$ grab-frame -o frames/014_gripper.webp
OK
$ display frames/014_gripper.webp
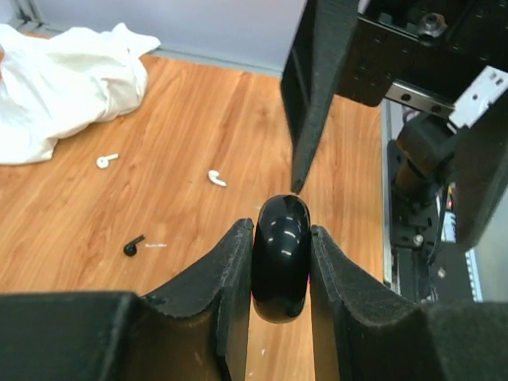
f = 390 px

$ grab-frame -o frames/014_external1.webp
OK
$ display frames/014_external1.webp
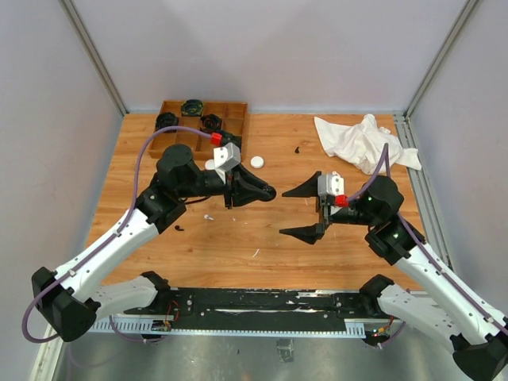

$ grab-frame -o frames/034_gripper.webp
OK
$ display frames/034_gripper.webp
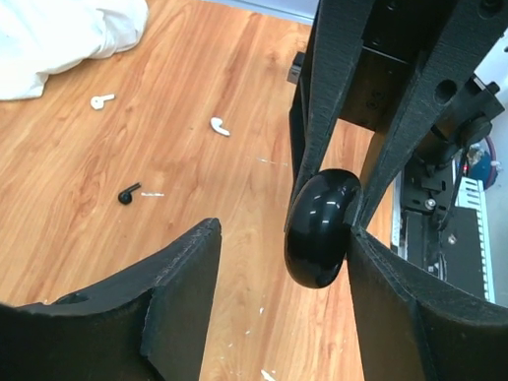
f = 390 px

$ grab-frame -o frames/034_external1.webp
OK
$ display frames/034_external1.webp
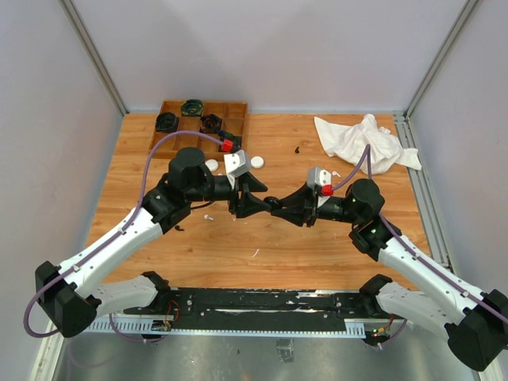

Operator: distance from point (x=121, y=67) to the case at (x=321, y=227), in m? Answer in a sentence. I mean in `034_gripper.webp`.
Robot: I'd say 0.516 m.
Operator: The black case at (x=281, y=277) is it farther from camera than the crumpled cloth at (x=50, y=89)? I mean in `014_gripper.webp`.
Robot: nope
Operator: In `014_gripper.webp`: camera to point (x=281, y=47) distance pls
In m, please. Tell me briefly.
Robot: Roughly 0.770 m.
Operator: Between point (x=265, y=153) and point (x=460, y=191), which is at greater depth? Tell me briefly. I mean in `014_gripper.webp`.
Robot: point (x=265, y=153)
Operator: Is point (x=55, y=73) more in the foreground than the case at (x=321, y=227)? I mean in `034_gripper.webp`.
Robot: nope
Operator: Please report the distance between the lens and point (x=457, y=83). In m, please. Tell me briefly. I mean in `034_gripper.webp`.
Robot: Roughly 0.142 m from the viewpoint.
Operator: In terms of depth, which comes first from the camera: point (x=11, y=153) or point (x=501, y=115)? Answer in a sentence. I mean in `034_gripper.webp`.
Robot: That's point (x=11, y=153).
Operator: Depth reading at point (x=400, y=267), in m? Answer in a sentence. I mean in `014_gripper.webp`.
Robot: I'd say 0.500 m.
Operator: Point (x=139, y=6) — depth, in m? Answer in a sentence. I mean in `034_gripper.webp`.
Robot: The camera is 0.556 m from point (x=139, y=6).
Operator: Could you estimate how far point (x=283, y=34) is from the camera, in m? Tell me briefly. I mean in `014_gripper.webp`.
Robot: Maybe 0.747 m.
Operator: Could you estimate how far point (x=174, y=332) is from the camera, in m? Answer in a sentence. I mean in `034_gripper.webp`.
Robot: Point (x=174, y=332) sits about 0.093 m away.
